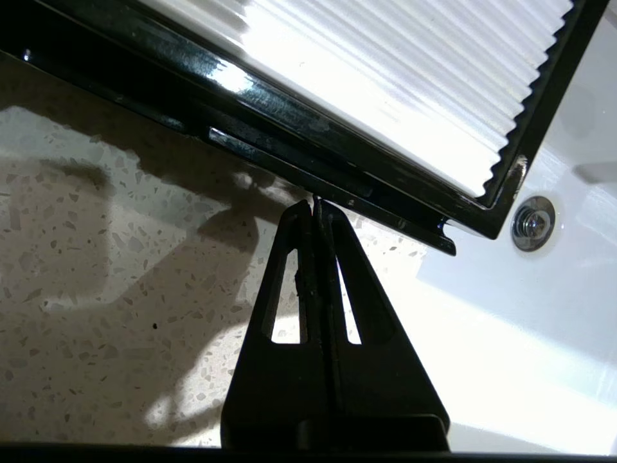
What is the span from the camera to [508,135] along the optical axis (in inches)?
4.90

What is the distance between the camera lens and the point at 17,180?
0.129 meters

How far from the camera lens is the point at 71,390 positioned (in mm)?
149

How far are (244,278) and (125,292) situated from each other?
46mm

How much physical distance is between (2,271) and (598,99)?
1.193 feet

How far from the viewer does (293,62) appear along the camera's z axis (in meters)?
0.093

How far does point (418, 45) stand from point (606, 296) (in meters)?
0.512

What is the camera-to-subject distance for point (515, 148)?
122 mm

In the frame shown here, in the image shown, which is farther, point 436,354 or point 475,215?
point 436,354

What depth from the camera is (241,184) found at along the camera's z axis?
6.34 inches

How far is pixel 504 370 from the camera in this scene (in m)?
0.456

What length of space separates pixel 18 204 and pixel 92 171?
0.026 meters

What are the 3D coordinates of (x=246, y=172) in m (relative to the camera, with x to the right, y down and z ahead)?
(-0.025, -0.023, 0.161)

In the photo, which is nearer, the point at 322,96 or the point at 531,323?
the point at 322,96

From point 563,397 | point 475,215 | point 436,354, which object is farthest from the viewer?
point 563,397

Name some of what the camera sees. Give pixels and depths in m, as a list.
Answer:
- ribbed white panel [380,84]: 0.103 m

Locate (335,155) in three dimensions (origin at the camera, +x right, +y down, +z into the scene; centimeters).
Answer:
(0.6, -1.9, 10.6)

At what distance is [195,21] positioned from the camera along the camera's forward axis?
3.24 inches
